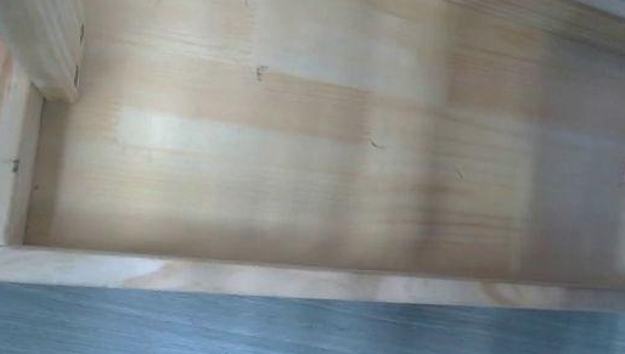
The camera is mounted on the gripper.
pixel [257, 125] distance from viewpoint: 33.2 centimeters
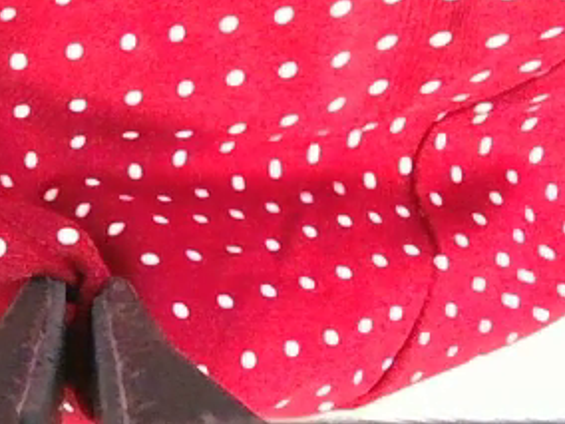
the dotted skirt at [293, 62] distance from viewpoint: 20.9 centimeters
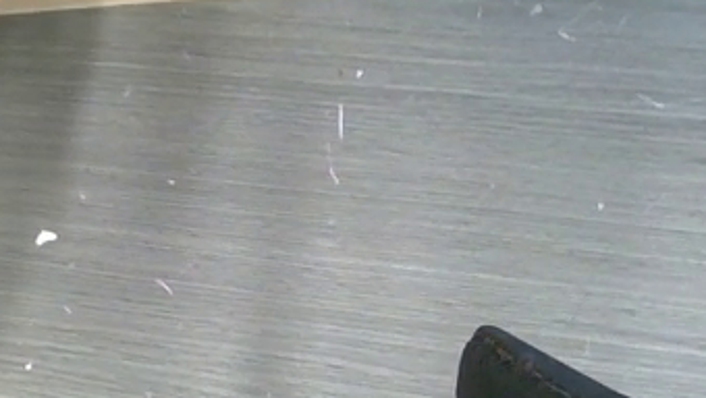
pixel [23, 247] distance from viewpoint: 42.2 centimeters
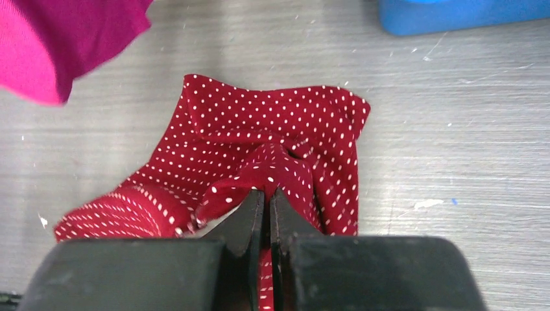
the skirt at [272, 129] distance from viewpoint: 32.7 centimeters
